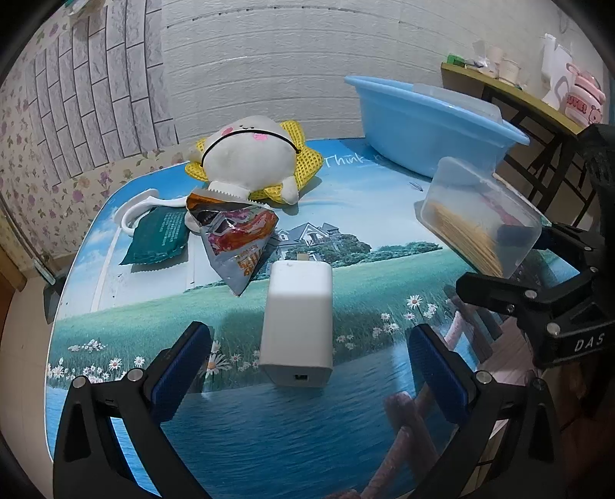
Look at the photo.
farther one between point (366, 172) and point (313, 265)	Point (366, 172)
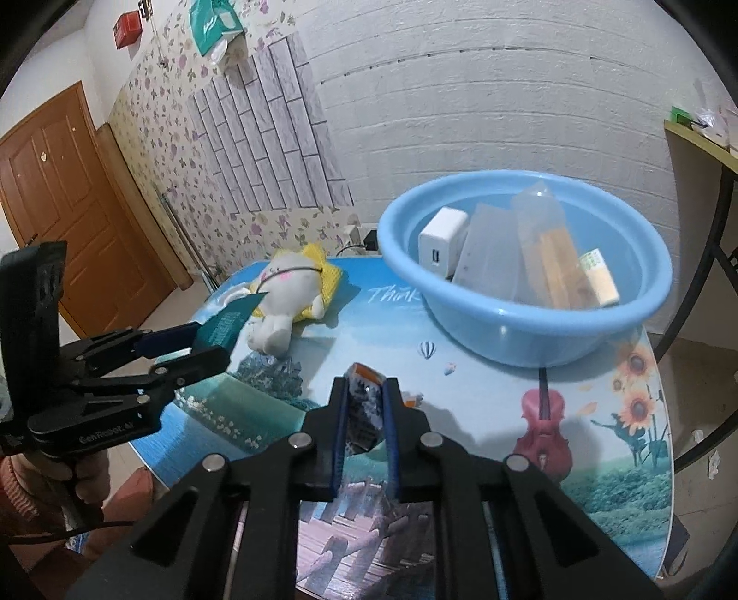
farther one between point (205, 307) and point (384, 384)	Point (205, 307)
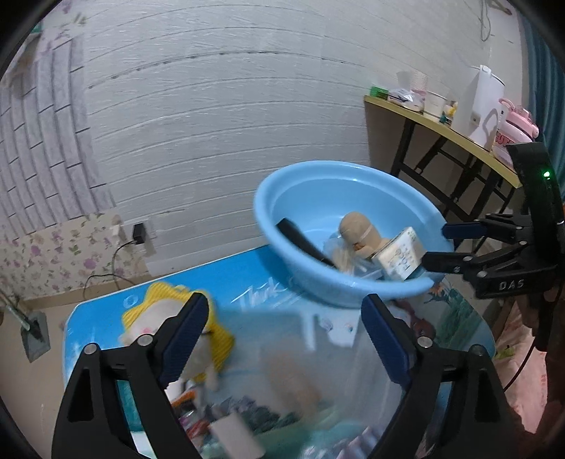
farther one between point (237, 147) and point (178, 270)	Point (178, 270)
